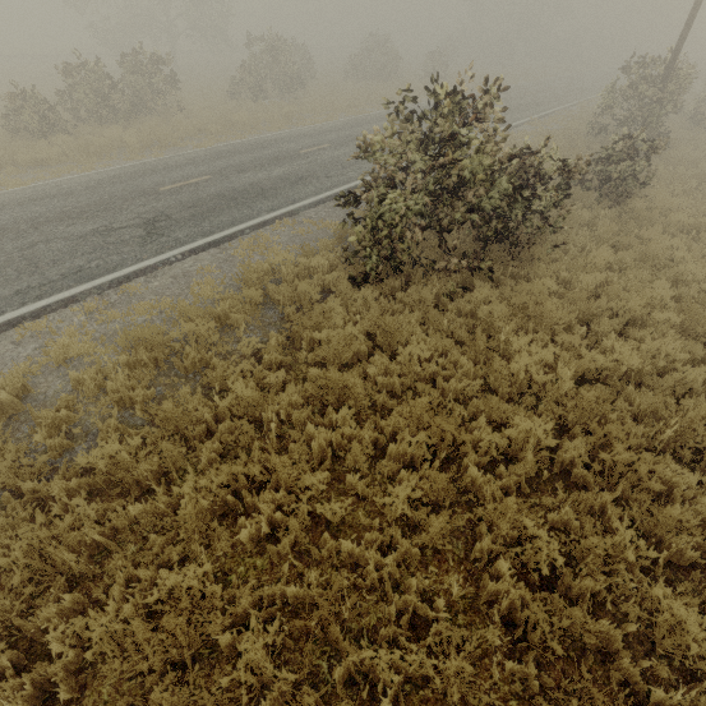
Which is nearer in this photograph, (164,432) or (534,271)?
(164,432)

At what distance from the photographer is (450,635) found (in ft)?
11.4

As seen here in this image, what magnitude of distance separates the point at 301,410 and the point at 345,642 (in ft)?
9.55

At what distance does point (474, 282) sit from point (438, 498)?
5070 millimetres

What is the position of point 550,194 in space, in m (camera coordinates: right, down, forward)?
(4.09, -3.25, 8.40)

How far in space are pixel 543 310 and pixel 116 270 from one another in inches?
330

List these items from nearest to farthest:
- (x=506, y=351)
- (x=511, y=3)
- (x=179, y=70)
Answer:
(x=506, y=351) → (x=179, y=70) → (x=511, y=3)

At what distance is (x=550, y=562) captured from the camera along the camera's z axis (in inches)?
168

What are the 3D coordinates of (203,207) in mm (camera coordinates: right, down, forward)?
(-3994, -3887, 11208)

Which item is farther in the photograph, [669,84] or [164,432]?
[669,84]

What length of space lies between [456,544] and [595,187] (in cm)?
1231

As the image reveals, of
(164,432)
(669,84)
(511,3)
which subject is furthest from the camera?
(511,3)

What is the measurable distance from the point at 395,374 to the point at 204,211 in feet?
25.6

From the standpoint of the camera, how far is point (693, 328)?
23.6ft

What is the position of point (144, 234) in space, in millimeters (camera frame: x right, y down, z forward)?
(-4870, -2768, 9816)

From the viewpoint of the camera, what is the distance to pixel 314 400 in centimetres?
605

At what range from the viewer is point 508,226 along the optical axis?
859 cm

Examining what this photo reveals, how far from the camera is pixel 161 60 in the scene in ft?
64.6

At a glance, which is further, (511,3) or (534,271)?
(511,3)

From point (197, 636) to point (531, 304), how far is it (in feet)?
22.3

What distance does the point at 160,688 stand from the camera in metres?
3.06

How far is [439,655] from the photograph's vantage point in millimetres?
3619

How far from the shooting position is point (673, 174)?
14.0 m
